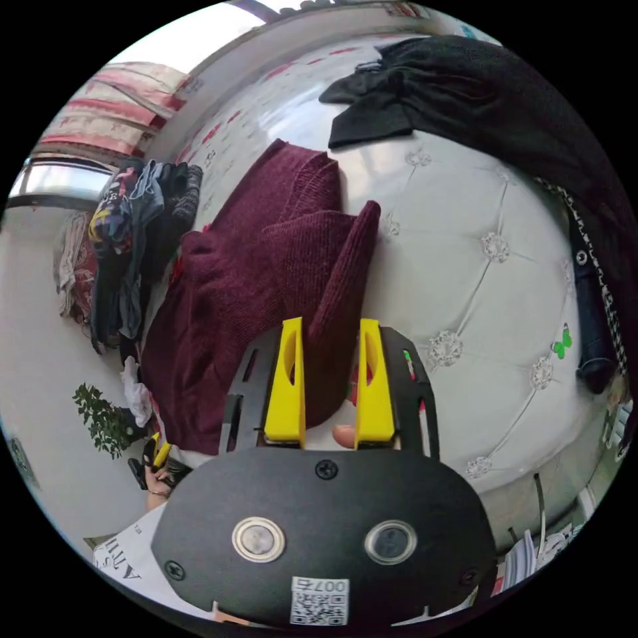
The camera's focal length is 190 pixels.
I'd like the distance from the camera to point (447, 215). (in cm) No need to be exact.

approximately 18cm

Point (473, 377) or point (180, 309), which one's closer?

point (473, 377)

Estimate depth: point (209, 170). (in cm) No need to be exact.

approximately 50cm

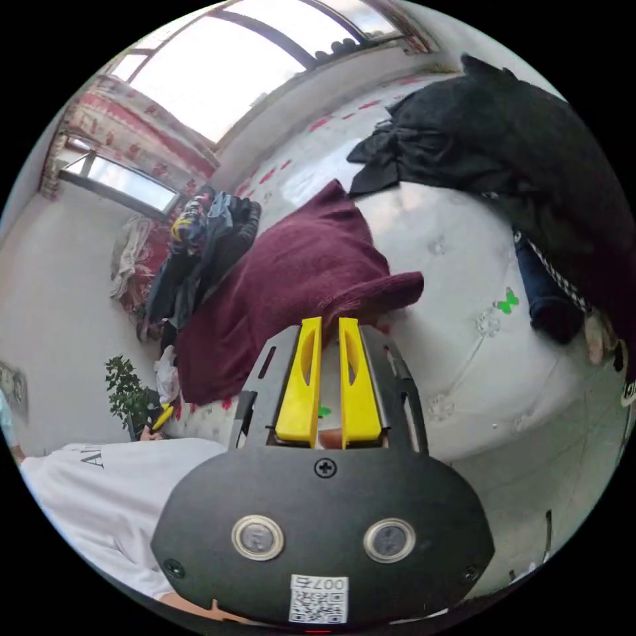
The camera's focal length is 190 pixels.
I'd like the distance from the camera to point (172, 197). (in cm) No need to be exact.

approximately 142cm

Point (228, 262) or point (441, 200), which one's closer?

point (441, 200)

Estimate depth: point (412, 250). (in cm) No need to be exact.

approximately 32cm

